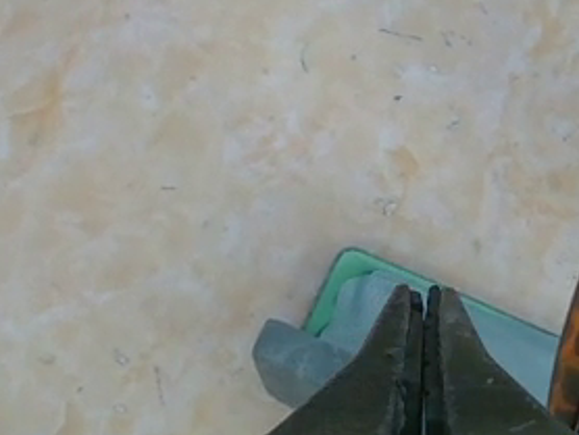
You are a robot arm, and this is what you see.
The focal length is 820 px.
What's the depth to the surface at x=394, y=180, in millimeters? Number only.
428
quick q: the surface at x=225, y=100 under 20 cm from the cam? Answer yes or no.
No.
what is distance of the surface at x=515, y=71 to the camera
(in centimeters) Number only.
43.3
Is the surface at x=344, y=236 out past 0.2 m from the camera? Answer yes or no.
Yes.
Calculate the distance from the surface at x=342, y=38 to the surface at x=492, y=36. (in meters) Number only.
0.084
